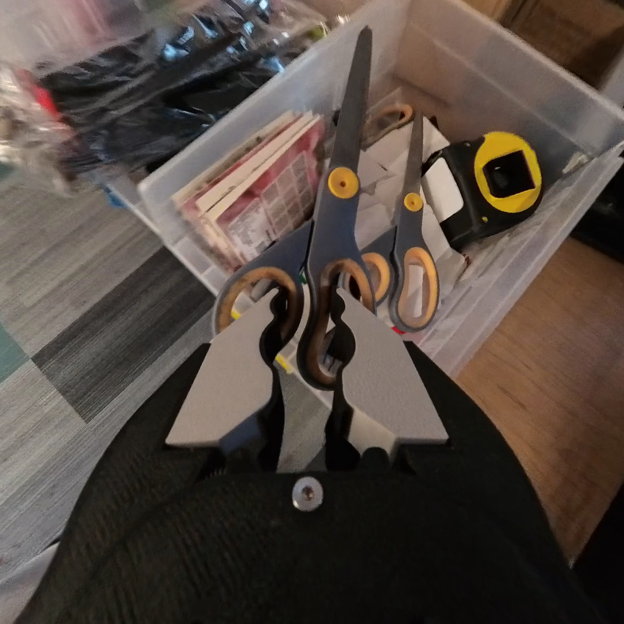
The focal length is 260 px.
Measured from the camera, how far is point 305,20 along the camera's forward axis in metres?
0.257

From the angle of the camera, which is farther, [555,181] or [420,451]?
[555,181]

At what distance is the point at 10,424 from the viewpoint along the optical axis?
126.6 cm

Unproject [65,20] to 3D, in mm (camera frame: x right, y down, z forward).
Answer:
(-216, -255, 229)

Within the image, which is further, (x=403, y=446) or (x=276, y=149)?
(x=276, y=149)

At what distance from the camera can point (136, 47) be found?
0.209m

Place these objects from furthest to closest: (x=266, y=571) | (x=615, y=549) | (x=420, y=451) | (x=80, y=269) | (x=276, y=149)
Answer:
1. (x=80, y=269)
2. (x=615, y=549)
3. (x=276, y=149)
4. (x=420, y=451)
5. (x=266, y=571)

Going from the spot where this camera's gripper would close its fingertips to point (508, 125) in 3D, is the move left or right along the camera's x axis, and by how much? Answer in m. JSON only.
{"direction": "right", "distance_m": 0.180}

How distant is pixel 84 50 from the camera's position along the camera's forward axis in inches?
8.24

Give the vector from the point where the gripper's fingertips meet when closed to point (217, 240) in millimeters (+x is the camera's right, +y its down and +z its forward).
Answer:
(-71, -42, 48)

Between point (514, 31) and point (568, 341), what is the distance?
38.3 centimetres

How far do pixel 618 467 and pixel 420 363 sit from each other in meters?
0.306

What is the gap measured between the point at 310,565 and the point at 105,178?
0.267 metres

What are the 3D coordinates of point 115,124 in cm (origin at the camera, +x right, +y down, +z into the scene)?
(-14.9, -14.2, 19.8)

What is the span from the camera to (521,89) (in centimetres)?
21.4

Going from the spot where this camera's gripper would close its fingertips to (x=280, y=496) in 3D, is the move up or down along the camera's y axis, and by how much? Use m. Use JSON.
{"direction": "down", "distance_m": 0.048}

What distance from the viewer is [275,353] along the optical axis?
110 mm

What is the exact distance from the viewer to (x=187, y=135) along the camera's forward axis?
217 millimetres

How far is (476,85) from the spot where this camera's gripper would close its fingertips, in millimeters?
253

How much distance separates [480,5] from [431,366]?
1.109 ft

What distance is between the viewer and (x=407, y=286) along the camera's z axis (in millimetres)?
213

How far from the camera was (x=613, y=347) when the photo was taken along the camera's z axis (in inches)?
10.04

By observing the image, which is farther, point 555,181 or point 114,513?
point 555,181

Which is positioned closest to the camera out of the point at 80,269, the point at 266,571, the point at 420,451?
the point at 266,571

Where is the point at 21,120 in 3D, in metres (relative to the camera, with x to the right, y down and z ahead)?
(-0.203, -0.134, 0.183)

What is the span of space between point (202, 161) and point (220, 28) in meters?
0.153

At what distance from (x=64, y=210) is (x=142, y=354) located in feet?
3.198
